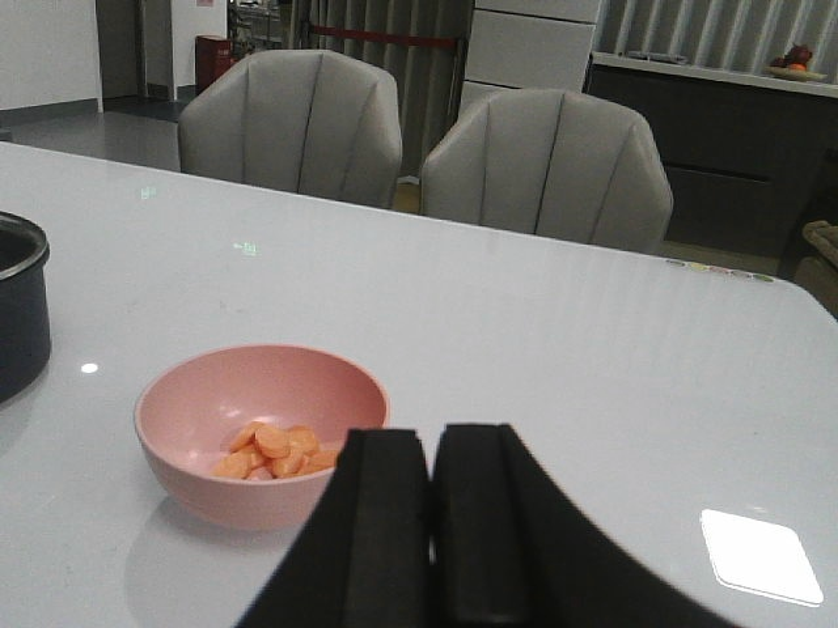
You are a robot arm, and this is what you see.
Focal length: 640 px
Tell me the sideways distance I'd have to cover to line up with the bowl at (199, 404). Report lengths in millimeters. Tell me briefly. Maybe 133 mm left.
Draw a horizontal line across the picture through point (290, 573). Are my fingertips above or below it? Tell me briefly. In the picture, the fingertips are above point (290, 573).
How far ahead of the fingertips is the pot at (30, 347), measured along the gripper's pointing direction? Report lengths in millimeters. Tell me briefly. 288 mm in the pointing direction.
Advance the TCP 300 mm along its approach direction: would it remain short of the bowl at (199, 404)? no
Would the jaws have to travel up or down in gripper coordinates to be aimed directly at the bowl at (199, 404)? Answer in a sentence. It's down.
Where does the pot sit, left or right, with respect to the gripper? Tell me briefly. Left, I think.
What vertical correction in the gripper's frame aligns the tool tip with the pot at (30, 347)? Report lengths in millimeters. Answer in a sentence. Go 108 mm down.
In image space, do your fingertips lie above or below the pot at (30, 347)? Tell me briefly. In the photo, the fingertips are below the pot at (30, 347).
